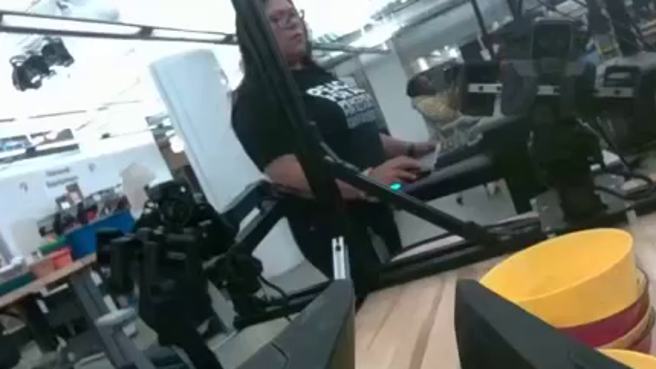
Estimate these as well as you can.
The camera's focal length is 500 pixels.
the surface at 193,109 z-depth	4.121 m
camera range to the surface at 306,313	0.087 m
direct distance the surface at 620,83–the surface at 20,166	4.932 m
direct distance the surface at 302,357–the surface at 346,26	4.605 m
